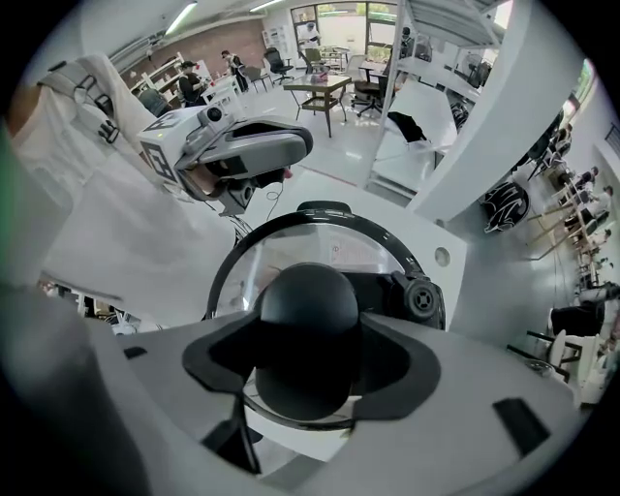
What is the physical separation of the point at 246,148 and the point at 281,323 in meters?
0.139

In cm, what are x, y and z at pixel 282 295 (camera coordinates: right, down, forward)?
(-1.9, 3.7, 9.7)

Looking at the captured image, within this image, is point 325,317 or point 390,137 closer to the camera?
point 325,317

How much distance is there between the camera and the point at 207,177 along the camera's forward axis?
137mm

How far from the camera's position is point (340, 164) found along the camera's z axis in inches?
56.71

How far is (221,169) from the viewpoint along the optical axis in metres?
0.131

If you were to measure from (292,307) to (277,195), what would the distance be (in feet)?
4.396

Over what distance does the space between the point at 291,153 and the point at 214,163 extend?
83 millimetres

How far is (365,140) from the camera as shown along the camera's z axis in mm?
1558

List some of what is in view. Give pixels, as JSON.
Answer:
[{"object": "black valve", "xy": [423, 299]}]

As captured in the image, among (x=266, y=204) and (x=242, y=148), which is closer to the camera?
(x=242, y=148)

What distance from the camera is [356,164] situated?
4.676 feet

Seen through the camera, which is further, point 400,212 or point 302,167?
point 302,167

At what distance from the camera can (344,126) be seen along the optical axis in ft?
5.567

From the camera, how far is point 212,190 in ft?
0.494

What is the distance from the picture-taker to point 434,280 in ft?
1.019

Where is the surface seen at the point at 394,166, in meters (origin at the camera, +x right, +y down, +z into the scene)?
(0.786, -0.710, 1.143)

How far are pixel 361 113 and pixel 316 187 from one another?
2473 millimetres
